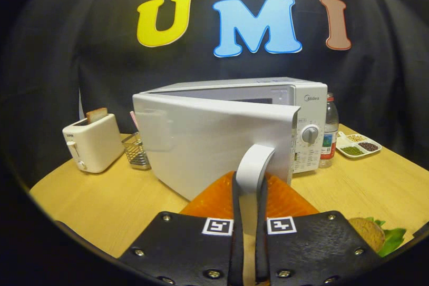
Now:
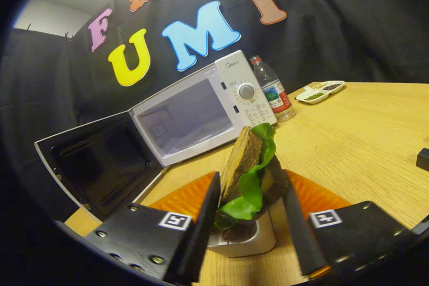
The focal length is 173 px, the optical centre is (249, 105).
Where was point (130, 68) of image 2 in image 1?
[158, 27]
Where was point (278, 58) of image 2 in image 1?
hidden
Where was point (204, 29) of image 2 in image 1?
[265, 23]
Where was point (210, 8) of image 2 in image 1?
[281, 3]
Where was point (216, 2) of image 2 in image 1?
[291, 0]
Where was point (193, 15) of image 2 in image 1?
[259, 1]
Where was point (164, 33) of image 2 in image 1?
[216, 6]
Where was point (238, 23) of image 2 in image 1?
[303, 34]
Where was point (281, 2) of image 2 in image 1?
[351, 31]
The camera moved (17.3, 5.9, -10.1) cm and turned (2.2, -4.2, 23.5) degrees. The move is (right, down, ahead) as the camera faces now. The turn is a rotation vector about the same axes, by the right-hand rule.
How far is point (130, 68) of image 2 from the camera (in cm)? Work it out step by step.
Same point in image 1: (158, 27)
Lens distortion: too large to triangulate
Estimated depth ≈ 75.3 cm
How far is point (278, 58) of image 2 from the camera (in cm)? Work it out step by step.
Same point in image 1: hidden, so can't triangulate
Estimated depth ≈ 76.8 cm
